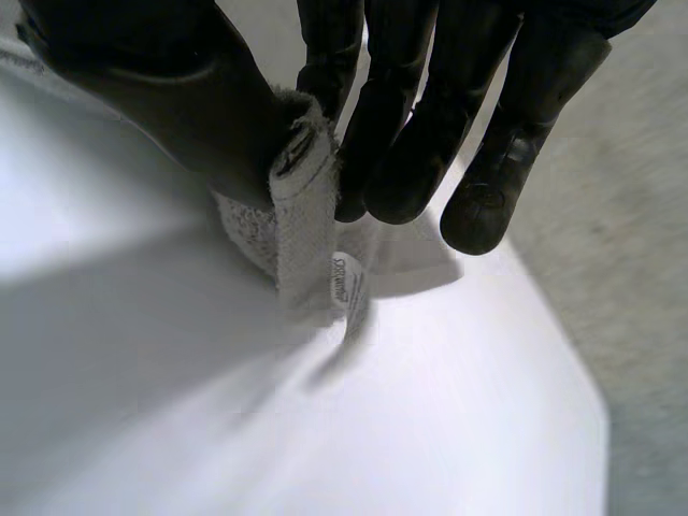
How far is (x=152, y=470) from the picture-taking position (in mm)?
168

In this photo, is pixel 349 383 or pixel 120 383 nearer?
pixel 120 383

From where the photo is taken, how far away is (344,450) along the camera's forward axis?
23.7 cm

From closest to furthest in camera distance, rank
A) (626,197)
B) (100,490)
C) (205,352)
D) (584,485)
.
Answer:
1. (100,490)
2. (205,352)
3. (584,485)
4. (626,197)

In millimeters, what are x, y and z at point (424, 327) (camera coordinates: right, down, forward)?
(69, 60, 349)

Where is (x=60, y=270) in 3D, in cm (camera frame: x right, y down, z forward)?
(-12.1, 0.7, 18.2)

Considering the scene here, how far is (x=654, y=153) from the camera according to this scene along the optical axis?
0.496m

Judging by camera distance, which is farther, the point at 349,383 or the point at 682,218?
the point at 682,218

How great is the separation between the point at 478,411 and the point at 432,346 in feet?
0.229

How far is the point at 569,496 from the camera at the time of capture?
0.405 m

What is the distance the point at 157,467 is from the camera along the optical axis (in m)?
0.170

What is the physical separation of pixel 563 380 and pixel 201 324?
483mm

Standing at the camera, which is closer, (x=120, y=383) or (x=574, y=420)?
(x=120, y=383)

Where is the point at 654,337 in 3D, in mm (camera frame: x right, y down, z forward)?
(412, 109, 551)

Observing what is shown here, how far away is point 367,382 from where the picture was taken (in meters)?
0.274

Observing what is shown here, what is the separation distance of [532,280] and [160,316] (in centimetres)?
55.0

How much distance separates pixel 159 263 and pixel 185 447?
0.089 metres

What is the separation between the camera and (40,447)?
14.9 centimetres

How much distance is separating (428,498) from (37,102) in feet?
1.035

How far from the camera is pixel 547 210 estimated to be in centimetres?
57.7

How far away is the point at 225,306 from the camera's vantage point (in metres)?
0.229

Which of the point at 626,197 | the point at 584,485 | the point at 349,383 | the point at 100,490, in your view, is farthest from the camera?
the point at 626,197

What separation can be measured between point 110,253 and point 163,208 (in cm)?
4.2
